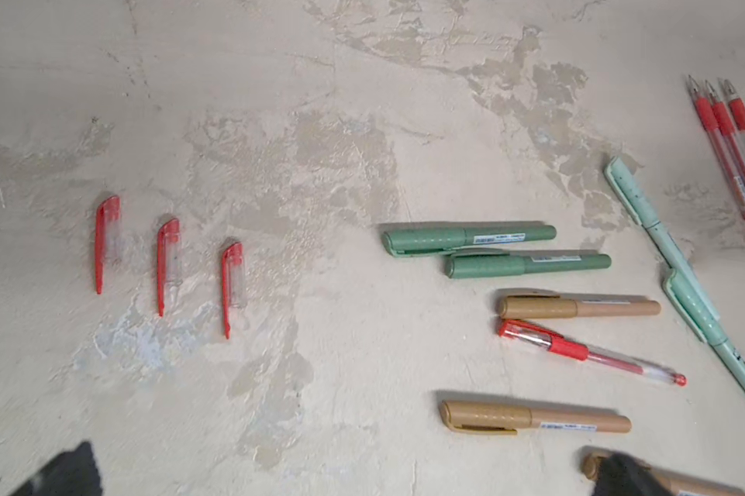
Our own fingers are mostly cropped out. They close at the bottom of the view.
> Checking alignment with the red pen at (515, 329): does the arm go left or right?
Right!
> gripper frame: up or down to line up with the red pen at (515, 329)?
Down.
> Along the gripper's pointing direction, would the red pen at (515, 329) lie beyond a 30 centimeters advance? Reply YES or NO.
NO.
